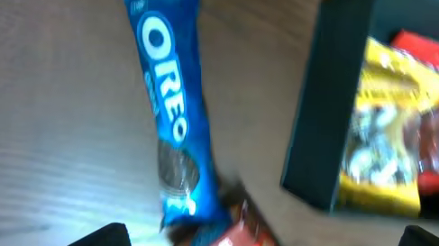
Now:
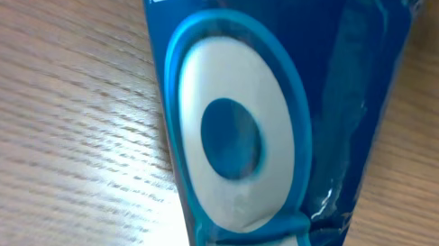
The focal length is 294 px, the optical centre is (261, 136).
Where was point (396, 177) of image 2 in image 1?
[243, 88]
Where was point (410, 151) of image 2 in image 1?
[246, 76]
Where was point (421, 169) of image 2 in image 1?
[253, 84]
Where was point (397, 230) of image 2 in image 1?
[251, 115]
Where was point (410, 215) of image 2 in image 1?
[255, 107]
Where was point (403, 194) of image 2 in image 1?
[249, 97]
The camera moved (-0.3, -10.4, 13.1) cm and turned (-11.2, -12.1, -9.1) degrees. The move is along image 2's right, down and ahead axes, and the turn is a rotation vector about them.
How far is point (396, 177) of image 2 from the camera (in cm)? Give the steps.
Same point in image 1: (243, 88)
Lens distortion: small
With the camera's turn undone = (243, 88) rotated by (11.2, 12.1, 9.1) degrees = (319, 28)
Parallax in y = 28 - 177 = -149 px
Pixels from centre = 28 - 136 = -108 px
Depth = (focal length * move down - pixels from centre * move ahead) / parallax = (294 * (-10.4) - (-108) * 13.1) / (-149) = (-3057.6 - (-1414.8)) / (-149) = -1642.8 / (-149) = 11.0 cm
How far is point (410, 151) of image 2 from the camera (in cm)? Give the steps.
Same point in image 1: (246, 76)
Lens distortion: small
With the camera's turn undone = (246, 76) rotated by (11.2, 12.1, 9.1) degrees = (325, 15)
Parallax in y = 15 - 151 = -136 px
Pixels from centre = 15 - 136 = -121 px
Depth = (focal length * move down - pixels from centre * move ahead) / parallax = (294 * (-10.4) - (-121) * 13.1) / (-136) = (-3057.6 - (-1585.1)) / (-136) = -1472.5 / (-136) = 10.8 cm
